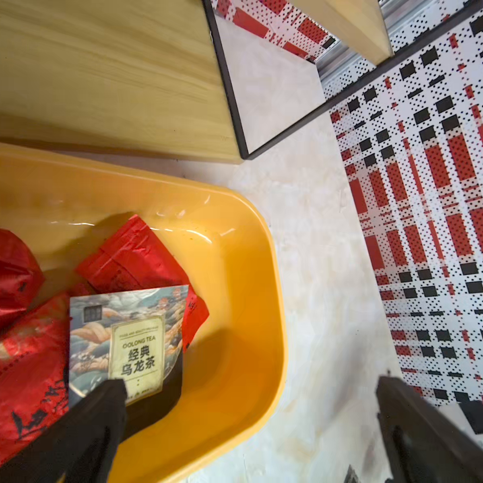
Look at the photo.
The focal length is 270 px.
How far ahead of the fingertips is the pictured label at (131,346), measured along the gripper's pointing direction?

6.3 cm

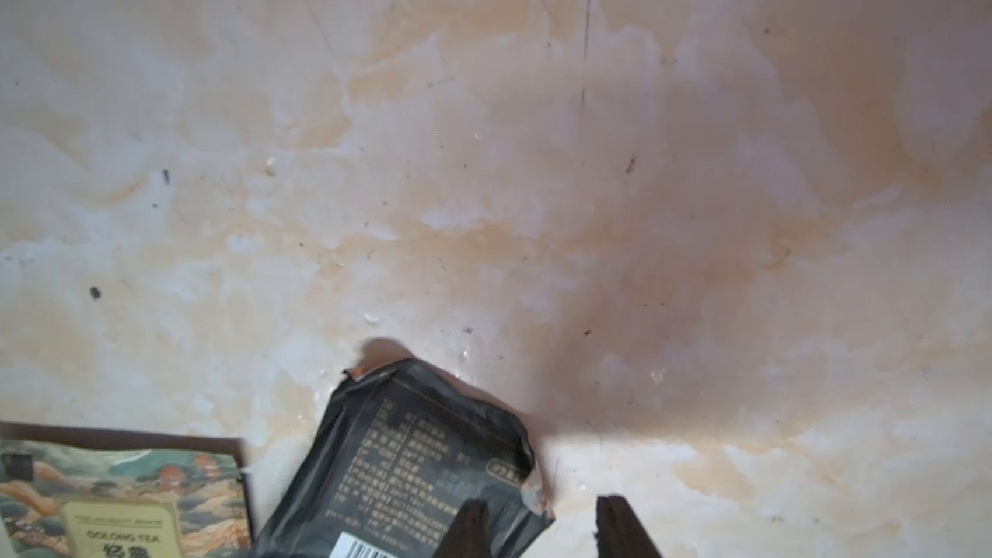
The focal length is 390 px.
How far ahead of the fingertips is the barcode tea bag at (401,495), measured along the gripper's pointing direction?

2.4 cm

